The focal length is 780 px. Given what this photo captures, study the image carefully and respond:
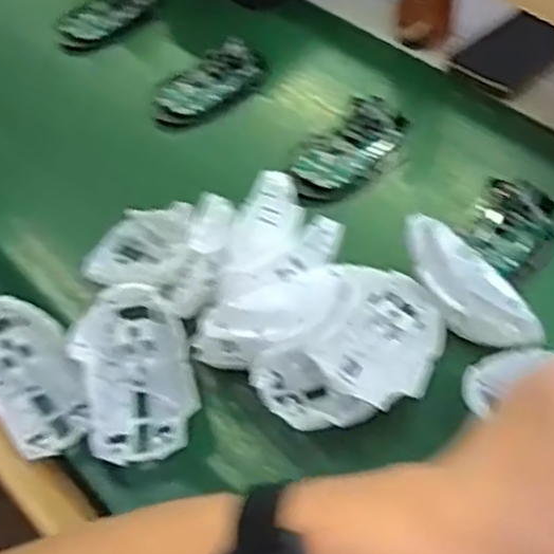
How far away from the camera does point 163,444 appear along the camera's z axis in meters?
0.467

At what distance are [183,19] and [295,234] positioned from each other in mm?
495

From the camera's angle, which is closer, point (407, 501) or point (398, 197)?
point (407, 501)

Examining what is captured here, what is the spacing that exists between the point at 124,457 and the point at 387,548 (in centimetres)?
24.1

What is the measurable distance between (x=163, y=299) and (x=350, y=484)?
24.5 cm

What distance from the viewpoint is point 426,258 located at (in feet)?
1.625

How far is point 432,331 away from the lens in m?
0.487

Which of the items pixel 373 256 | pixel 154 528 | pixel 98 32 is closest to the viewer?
pixel 154 528

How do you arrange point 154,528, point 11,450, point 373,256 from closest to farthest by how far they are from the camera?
point 154,528
point 11,450
point 373,256

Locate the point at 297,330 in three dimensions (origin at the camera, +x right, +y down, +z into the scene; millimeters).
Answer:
(13, 33, 480)

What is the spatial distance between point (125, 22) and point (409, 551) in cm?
66.8

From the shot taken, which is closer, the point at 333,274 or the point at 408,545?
the point at 408,545

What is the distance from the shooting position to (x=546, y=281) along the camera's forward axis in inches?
29.32

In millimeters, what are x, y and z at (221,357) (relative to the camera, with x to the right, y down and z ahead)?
(-35, 51, 491)

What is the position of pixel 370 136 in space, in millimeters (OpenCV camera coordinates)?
(77, -115, 645)

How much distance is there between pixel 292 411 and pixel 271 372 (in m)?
0.028

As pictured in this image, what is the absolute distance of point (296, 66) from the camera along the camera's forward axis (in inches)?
35.04

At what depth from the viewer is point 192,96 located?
69.4 centimetres

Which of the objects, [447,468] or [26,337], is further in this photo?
[26,337]

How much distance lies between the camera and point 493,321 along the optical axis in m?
0.464

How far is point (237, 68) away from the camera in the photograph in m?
0.721

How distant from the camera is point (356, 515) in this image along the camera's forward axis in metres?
0.277

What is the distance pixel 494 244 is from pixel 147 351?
0.252m
